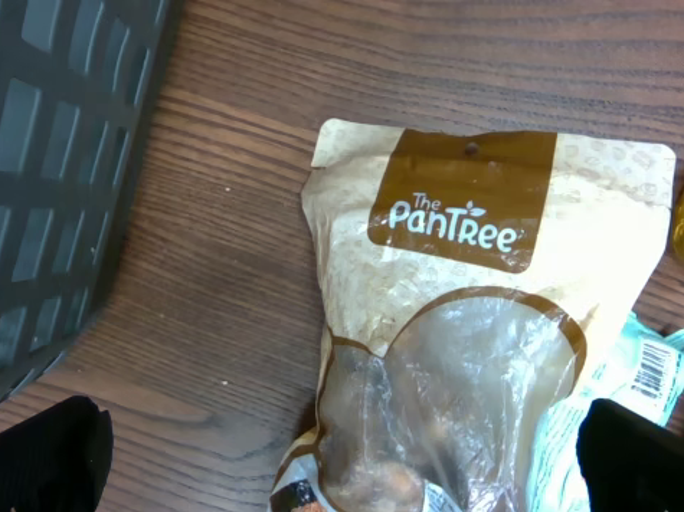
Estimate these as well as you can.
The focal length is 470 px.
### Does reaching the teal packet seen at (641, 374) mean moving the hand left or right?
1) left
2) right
2) right

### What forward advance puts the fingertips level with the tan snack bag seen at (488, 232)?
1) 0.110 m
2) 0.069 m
1) 0.110 m

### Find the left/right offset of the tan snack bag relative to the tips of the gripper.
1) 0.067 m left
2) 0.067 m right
2) 0.067 m right

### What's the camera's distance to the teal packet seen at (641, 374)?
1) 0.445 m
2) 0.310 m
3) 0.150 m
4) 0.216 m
4) 0.216 m

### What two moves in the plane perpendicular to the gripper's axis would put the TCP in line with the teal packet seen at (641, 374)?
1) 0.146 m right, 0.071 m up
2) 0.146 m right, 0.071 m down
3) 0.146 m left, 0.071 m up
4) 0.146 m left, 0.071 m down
2) 0.146 m right, 0.071 m down

